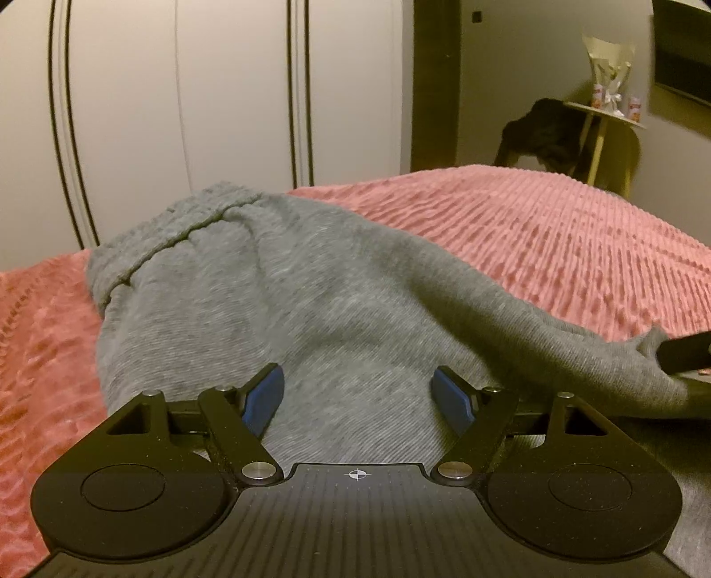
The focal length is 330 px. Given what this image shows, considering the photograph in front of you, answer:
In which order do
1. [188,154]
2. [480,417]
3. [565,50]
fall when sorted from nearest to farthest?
[480,417] → [188,154] → [565,50]

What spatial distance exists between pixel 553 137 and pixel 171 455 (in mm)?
1871

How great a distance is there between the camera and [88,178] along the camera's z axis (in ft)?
2.102

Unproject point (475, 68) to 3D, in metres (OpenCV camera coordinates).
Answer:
(0.820, -1.579, 1.823)

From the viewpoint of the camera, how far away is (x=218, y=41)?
0.672 metres

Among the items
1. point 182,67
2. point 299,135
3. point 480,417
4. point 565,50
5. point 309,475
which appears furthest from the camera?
point 565,50

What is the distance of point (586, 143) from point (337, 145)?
1.264 meters

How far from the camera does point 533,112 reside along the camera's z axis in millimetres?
1488

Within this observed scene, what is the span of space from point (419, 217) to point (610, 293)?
0.647 ft

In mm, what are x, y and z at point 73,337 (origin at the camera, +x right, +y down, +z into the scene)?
(-201, 29, 174)

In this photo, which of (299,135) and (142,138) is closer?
(142,138)

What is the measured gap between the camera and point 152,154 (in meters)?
0.736

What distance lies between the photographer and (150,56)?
0.579 m

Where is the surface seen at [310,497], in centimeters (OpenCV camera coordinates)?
(-0.9, 3.8, 5.5)

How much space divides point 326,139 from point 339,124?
0.076 m

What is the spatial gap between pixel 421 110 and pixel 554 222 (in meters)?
2.397

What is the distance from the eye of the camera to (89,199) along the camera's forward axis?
2.196ft

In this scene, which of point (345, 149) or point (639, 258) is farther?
point (345, 149)

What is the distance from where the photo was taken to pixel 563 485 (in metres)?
0.051

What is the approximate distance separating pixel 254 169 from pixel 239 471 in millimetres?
1044

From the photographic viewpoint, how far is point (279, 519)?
0.160ft

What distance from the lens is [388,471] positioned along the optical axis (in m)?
0.063

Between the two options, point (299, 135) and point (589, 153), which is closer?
point (299, 135)
